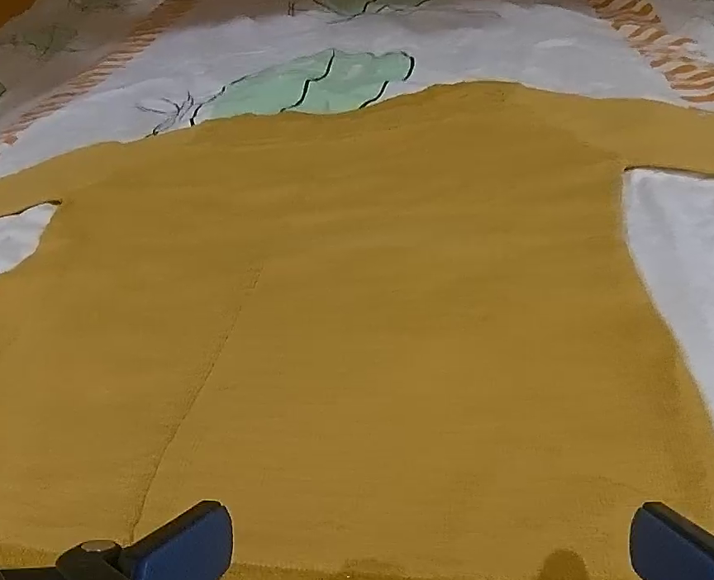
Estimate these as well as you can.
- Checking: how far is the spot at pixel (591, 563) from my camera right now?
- 16.1 cm
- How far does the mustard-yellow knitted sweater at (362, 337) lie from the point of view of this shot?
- 26.9 cm
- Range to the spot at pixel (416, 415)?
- 22.4 cm
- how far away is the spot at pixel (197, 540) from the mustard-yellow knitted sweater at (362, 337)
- 16.4 cm
